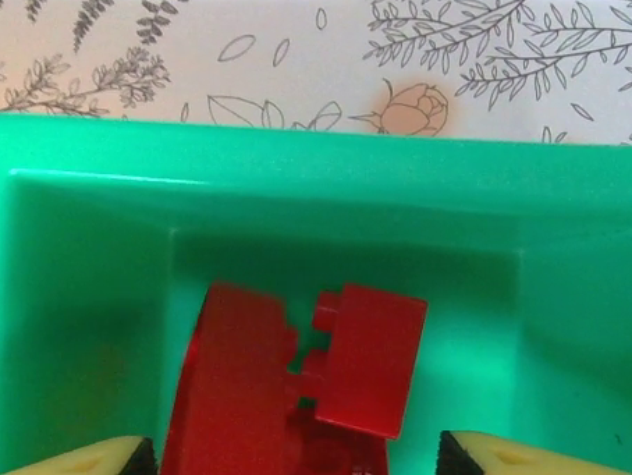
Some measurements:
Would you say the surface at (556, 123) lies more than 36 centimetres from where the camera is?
no

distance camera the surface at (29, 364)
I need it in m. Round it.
0.09 metres

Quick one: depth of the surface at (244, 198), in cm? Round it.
9 centimetres

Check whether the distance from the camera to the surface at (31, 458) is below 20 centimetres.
yes

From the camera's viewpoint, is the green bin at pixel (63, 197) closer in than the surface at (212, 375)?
yes

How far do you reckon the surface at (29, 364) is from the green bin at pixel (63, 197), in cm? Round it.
3 centimetres

